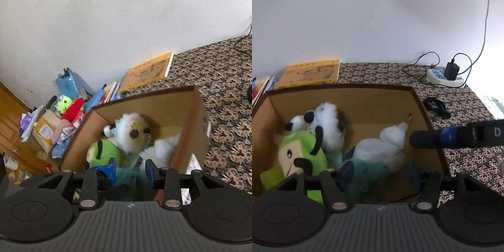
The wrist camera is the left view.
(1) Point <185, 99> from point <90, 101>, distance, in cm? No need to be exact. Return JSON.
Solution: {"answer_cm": 58}
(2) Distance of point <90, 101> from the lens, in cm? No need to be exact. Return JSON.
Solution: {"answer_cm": 72}
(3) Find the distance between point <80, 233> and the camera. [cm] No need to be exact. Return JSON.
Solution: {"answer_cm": 4}
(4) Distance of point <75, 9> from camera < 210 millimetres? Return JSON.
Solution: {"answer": false}
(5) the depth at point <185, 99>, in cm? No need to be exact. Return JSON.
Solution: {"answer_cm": 23}
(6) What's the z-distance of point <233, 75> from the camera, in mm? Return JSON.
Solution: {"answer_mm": 276}
